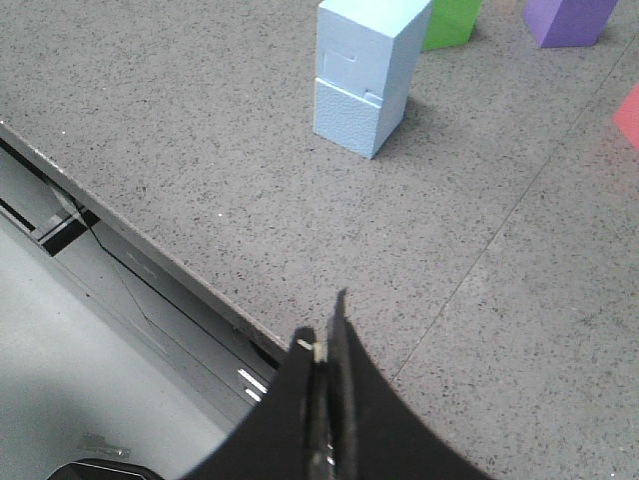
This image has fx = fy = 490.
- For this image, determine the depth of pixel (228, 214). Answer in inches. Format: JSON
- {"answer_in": 15.2}
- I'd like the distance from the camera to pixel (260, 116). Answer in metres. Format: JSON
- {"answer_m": 0.447}
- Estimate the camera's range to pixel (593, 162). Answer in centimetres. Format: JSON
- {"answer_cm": 43.3}
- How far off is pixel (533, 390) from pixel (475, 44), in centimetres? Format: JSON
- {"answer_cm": 35.8}
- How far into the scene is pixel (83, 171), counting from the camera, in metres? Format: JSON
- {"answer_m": 0.402}
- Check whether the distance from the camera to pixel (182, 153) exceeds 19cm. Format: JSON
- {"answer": true}
